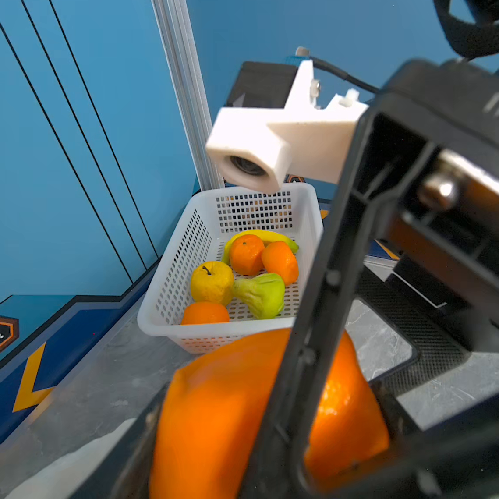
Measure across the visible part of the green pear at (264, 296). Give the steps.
Real size ≈ 7.0 cm
Opposite edges: (241, 301), (285, 293)
Size in the image = √((285 - 241)² + (301 - 293)²) = 45 px
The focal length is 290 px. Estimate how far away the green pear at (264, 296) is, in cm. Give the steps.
Depth = focal length × real size / size in the image = 290 × 7.0 / 45 = 45.1 cm
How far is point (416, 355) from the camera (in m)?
0.14
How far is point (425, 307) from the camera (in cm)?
14.1
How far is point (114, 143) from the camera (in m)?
0.50
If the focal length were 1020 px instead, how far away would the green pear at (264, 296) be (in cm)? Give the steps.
Depth = focal length × real size / size in the image = 1020 × 7.0 / 45 = 158.7 cm
